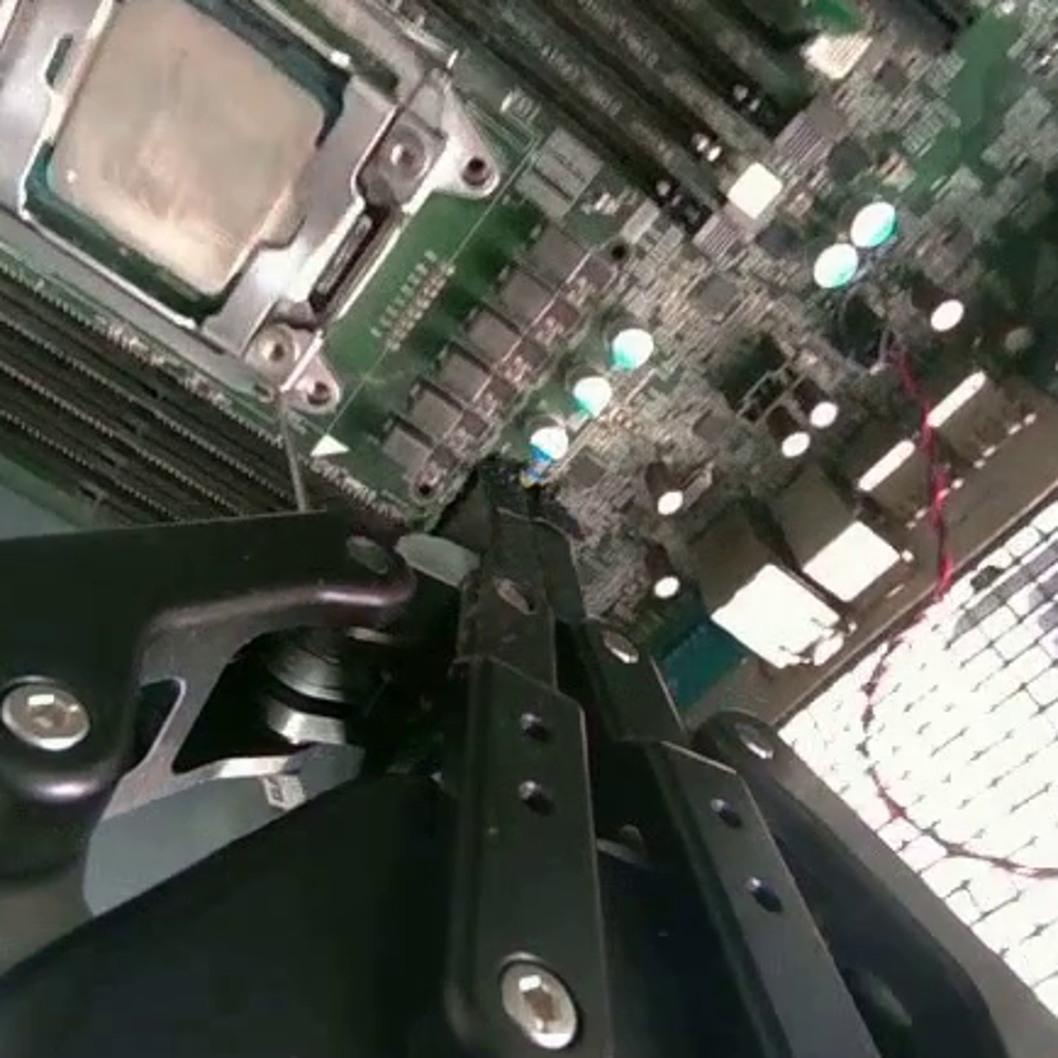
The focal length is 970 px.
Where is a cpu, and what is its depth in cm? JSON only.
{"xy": [184, 140], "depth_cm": 17.5}
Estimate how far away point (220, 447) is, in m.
0.215
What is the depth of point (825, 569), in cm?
19.6
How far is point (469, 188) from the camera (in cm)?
18.4
